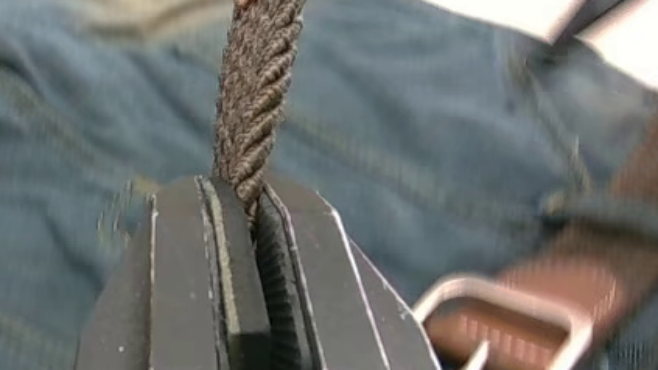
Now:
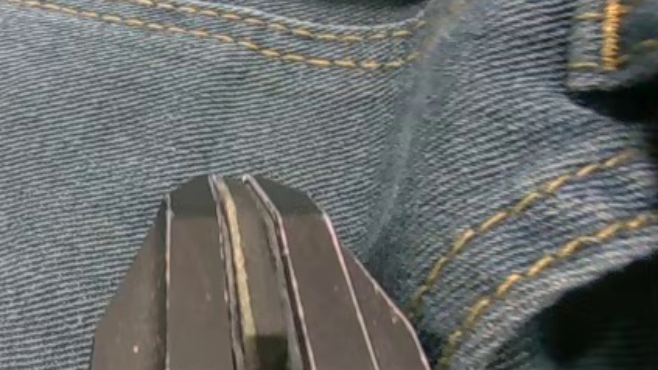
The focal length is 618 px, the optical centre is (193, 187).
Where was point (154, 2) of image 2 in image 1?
hidden
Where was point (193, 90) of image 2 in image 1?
out of view
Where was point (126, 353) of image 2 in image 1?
on the gripper
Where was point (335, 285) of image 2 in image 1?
on the gripper
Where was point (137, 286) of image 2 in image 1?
on the gripper
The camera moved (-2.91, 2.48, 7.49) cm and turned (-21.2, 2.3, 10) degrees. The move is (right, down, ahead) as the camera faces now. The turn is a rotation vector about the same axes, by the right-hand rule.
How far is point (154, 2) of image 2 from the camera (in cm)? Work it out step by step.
Same point in image 1: hidden, so can't triangulate
Estimated depth ≈ 12.2 cm
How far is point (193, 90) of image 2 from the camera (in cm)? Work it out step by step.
Same point in image 1: out of view, so can't triangulate
Estimated depth ≈ 11.2 cm
